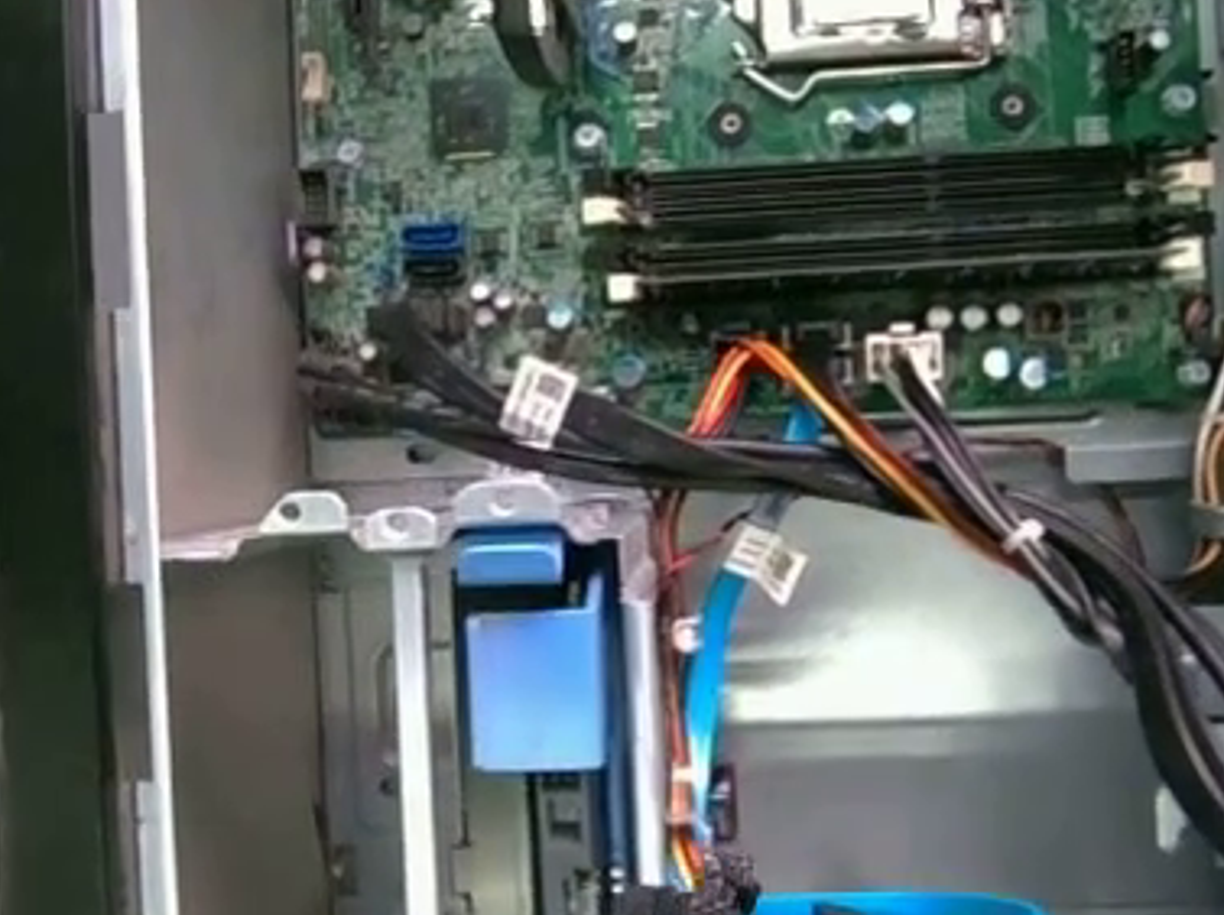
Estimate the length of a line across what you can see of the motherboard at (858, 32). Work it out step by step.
Actual size ~ 24.6 cm
Edges: (297, 32), (1202, 32)
Size in pixels = 1202 - 297 = 905 px
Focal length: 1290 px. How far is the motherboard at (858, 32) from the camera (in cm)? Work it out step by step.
Depth = focal length * actual size / size in pixels = 1290 * 24.6 / 905 = 35.1 cm
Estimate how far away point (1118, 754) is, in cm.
35.7
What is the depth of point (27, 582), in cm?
20.1
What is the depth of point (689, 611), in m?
0.321
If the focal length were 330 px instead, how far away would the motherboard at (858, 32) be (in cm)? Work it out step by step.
Depth = focal length * actual size / size in pixels = 330 * 24.6 / 905 = 9.0 cm
